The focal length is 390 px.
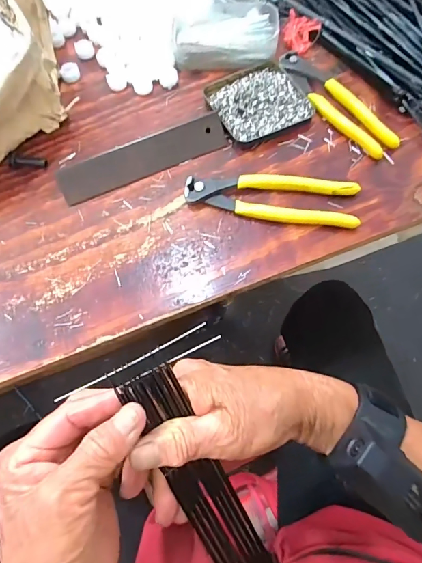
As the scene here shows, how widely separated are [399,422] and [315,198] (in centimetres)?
22.0

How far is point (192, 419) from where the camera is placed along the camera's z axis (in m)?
0.242

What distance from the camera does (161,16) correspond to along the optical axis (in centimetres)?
47.8

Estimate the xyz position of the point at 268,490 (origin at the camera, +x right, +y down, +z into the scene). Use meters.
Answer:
(0.077, 0.277, 0.523)

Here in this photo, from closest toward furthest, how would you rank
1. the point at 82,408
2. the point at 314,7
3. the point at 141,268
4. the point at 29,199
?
the point at 82,408 < the point at 141,268 < the point at 29,199 < the point at 314,7

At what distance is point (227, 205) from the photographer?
0.389 meters

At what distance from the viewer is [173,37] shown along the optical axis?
0.461m

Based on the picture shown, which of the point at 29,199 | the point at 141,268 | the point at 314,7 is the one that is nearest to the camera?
the point at 141,268

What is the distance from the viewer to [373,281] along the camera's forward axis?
1072 mm

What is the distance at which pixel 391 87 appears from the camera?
1.360 ft

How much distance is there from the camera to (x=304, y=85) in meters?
0.435

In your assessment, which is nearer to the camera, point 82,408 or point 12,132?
point 82,408

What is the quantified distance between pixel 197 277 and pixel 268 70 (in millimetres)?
262

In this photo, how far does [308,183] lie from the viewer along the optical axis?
386 mm

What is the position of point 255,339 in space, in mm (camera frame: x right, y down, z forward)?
(115, 153, 1030)

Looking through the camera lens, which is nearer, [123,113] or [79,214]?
[79,214]

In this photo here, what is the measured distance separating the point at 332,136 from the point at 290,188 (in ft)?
0.270

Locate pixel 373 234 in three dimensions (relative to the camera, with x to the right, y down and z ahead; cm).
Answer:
(15.3, -4.5, 37.1)

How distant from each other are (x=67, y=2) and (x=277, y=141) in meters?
0.337

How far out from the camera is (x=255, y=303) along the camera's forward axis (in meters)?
1.121

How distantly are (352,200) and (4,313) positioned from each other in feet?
1.142

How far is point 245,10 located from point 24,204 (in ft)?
1.112

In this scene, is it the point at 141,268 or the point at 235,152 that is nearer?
the point at 141,268
